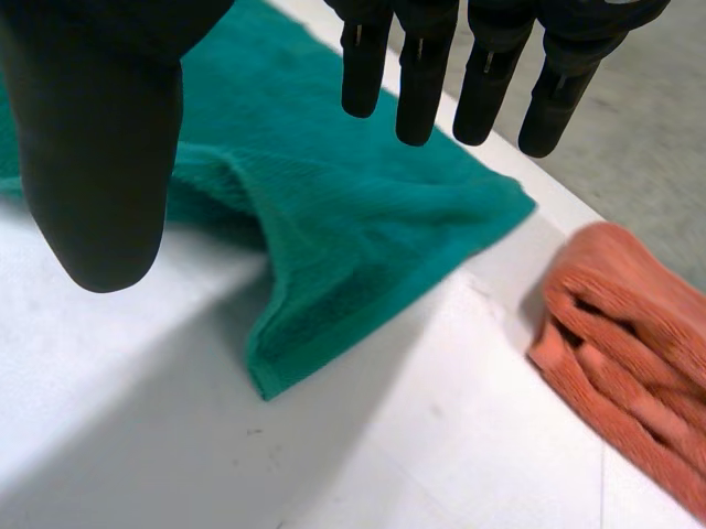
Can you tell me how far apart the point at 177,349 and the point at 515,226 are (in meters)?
0.340

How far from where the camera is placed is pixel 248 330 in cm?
19.5

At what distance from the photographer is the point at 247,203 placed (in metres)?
0.231

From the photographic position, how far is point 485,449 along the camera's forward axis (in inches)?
8.51

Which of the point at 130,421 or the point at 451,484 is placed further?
the point at 451,484

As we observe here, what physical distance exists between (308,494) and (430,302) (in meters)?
0.144

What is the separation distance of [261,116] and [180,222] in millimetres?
140

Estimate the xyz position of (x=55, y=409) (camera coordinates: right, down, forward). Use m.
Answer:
(-0.095, 0.048, 0.139)

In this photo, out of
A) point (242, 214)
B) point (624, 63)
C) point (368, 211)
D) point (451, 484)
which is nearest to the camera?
point (451, 484)

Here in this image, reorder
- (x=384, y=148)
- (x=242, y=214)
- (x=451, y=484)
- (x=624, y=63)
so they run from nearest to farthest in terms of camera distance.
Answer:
1. (x=451, y=484)
2. (x=242, y=214)
3. (x=384, y=148)
4. (x=624, y=63)

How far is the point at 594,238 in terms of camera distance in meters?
0.359

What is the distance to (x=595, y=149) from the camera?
0.578 meters

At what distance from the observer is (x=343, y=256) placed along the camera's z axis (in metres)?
0.253

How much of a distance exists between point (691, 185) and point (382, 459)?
580 millimetres

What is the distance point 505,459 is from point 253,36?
0.399 meters

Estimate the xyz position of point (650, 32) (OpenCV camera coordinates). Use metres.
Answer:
(0.351, -0.267, 0.502)

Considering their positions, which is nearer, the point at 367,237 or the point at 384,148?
the point at 367,237

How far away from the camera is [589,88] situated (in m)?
0.553

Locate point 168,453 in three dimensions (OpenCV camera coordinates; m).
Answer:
(-0.061, 0.066, 0.147)

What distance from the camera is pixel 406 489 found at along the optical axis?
0.181 m

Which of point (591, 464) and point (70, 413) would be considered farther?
point (591, 464)

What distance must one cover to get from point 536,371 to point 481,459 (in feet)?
0.299

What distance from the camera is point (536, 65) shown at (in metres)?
0.569
